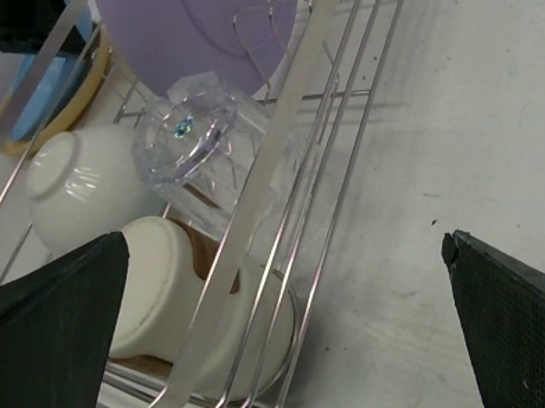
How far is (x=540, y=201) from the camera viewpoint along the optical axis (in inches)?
10.56

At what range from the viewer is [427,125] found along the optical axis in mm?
330

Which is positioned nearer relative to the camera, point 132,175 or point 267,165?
point 267,165

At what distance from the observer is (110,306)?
0.136m

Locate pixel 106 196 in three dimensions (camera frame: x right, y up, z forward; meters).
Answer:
(-0.113, 0.006, 0.377)

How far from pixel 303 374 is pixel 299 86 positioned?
0.156 m

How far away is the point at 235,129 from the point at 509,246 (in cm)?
14.6

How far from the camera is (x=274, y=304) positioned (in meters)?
0.266

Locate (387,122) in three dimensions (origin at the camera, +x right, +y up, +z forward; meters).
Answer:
(0.074, 0.053, 0.349)

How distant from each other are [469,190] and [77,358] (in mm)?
234

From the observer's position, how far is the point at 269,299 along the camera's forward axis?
26.3 centimetres

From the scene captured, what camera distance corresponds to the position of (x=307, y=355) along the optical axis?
307 millimetres

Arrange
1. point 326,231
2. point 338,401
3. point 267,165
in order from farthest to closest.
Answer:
point 326,231 > point 338,401 > point 267,165

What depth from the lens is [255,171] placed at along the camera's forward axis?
0.232 meters

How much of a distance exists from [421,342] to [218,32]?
214 millimetres

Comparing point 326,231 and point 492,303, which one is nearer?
point 492,303

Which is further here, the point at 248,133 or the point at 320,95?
the point at 320,95

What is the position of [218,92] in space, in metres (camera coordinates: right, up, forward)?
(-0.026, 0.055, 0.268)

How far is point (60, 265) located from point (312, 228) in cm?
24.3

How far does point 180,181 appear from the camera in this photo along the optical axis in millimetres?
265

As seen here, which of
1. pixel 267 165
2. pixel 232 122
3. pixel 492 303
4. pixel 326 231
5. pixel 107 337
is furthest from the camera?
pixel 326 231

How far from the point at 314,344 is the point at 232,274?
4.07 inches

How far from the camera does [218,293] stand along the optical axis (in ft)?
0.729
